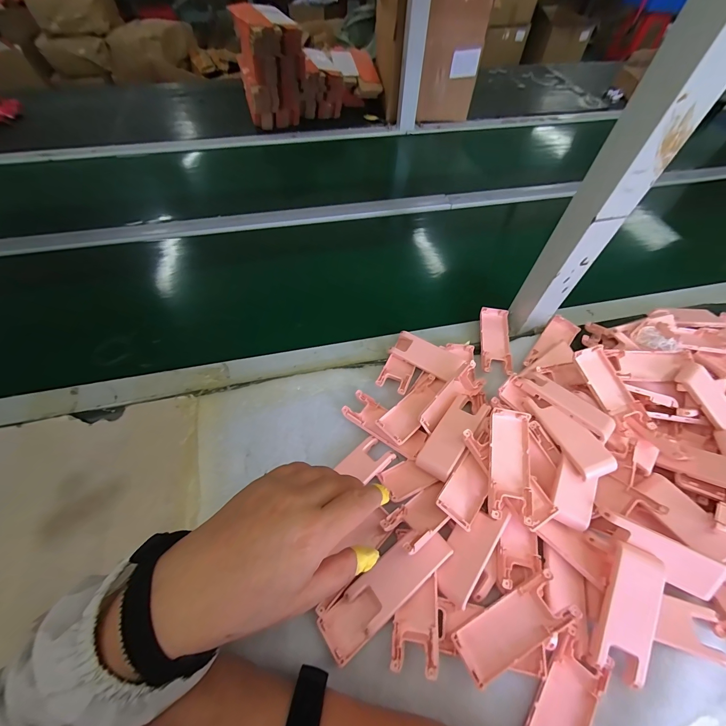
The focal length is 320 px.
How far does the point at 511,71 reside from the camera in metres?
1.079

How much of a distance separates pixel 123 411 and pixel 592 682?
536 millimetres

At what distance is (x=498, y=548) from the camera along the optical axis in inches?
11.86

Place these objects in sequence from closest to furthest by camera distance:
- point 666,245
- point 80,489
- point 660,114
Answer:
point 660,114, point 80,489, point 666,245

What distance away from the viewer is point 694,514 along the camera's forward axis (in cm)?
30.3

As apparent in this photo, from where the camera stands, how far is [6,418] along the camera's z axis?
38.2 cm

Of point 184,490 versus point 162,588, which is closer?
point 162,588

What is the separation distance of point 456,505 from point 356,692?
0.559ft

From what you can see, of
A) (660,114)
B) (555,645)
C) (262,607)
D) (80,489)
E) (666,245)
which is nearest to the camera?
(262,607)

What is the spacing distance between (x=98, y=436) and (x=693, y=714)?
0.612 metres

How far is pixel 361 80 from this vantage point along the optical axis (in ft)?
2.717

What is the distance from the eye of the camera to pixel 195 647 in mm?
160

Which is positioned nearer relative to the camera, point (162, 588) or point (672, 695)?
point (162, 588)

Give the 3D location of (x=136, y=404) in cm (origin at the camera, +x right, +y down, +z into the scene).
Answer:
(-27.9, 5.2, 39.0)

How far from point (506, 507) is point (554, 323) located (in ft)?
0.915

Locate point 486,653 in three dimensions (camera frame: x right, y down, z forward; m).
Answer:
(0.103, 0.243, 0.264)

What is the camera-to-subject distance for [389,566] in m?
0.288

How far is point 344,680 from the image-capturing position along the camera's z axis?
0.861 feet

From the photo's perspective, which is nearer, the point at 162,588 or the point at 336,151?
the point at 162,588

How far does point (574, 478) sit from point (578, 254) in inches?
9.36

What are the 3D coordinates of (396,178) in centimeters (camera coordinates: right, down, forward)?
(9.7, -53.1, 90.8)

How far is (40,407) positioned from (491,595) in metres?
0.544

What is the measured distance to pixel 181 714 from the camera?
20.9 cm
